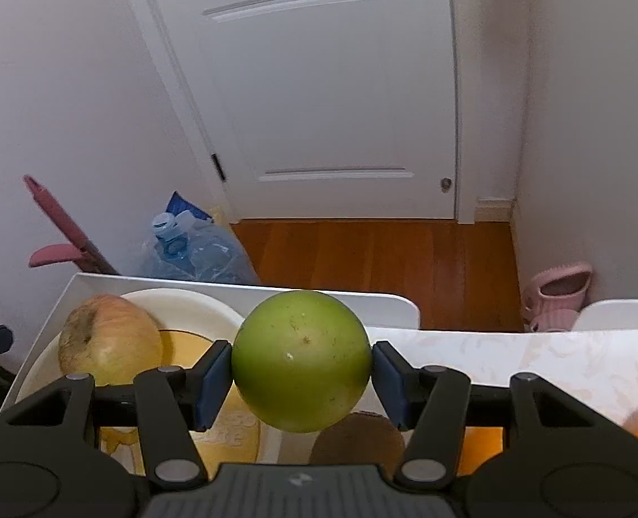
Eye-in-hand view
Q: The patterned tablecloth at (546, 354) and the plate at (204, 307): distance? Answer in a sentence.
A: The distance separating the patterned tablecloth at (546, 354) and the plate at (204, 307) is roughly 0.230 metres.
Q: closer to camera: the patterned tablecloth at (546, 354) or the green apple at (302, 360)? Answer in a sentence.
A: Between the green apple at (302, 360) and the patterned tablecloth at (546, 354), the nearer to the camera turns out to be the green apple.
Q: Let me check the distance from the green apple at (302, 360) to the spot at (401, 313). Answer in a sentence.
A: As the crow flies, the green apple at (302, 360) to the spot at (401, 313) is 0.147 metres.
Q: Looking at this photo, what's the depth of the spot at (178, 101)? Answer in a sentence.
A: The distance from the camera to the spot at (178, 101) is 1.173 metres.
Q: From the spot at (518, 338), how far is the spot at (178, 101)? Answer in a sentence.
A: As the crow flies, the spot at (518, 338) to the spot at (178, 101) is 1.205 metres.
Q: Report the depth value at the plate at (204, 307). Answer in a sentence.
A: The plate at (204, 307) appears at a camera distance of 0.275 metres.
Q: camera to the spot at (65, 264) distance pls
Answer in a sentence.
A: The spot at (65, 264) appears at a camera distance of 0.819 metres.
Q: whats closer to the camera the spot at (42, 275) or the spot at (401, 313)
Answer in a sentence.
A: In the comparison between the spot at (42, 275) and the spot at (401, 313), the closer to the camera is the spot at (401, 313).
